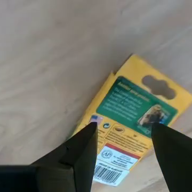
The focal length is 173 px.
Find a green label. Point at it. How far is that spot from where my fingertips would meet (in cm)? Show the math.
Where the fingertips would meet: at (125, 128), depth: about 11.0 cm
Green label: at (135, 101), depth: about 13.0 cm
Forward = object depth - fingertip depth = 13.0 - 11.0 = 2.0 cm
Right of the fingertips: about 0.9 cm
Down from the fingertips: about -1.6 cm
Straight-line distance = sqrt(forward^2 + right^2 + down^2) = sqrt(2.0^2 + 0.9^2 + (-1.6)^2) = 2.7 cm
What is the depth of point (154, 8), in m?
0.112
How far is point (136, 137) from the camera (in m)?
0.144
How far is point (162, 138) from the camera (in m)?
0.089
